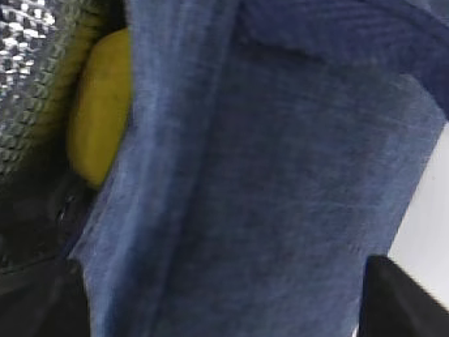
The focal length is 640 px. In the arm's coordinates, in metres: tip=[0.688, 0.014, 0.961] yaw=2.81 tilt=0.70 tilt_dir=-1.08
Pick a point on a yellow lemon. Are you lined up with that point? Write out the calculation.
Yellow lemon: at (102, 107)
Spot straight below the gripper: (249, 293)
Error right in the image: about -0.093 m
Error up in the image: about 0.051 m
Image right, in the arm's axes = (cos(yaw), sin(yaw)) = (cos(2.81), sin(2.81)) = (-0.946, 0.326)
Image up, in the arm's axes = (-sin(yaw), cos(yaw)) = (-0.326, -0.946)
Move = error right * image right + error up * image up = -0.093 * (-0.946, 0.326) + 0.051 * (-0.326, -0.946) = (0.071, -0.079) m
Goal = tip + move = (0.688, 0.014) + (0.071, -0.079) = (0.759, -0.065) m
Length of the move = sqrt(0.071^2 + (-0.079)^2) = 0.106 m
Lined up (within 0.02 m)? 0.106 >= 0.02, so no
